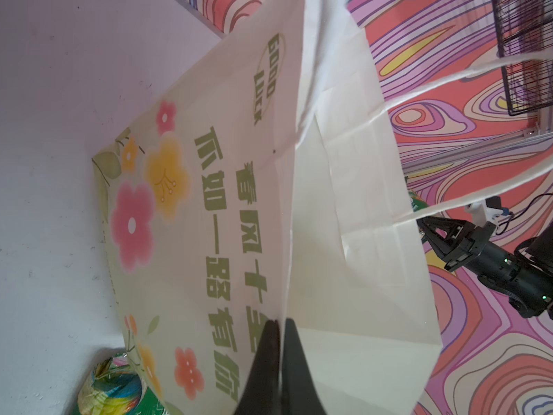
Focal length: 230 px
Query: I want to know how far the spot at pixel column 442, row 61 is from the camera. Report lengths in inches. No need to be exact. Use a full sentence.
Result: The camera sees the spot at pixel column 442, row 61 at a depth of 21 in.
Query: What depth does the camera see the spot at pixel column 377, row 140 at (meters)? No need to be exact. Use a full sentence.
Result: From the viewpoint of this photo, the spot at pixel column 377, row 140 is 0.19 m away.
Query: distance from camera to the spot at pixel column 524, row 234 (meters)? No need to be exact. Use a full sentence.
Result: The distance from the camera to the spot at pixel column 524, row 234 is 0.65 m.
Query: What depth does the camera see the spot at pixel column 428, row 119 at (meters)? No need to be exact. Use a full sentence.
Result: The spot at pixel column 428, row 119 is at a depth of 0.69 m.
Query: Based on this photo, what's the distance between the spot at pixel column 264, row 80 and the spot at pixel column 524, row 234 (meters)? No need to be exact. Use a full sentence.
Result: From the spot at pixel column 264, row 80 to the spot at pixel column 524, row 234 it is 0.90 m.
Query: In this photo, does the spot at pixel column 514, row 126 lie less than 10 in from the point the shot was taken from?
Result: No.
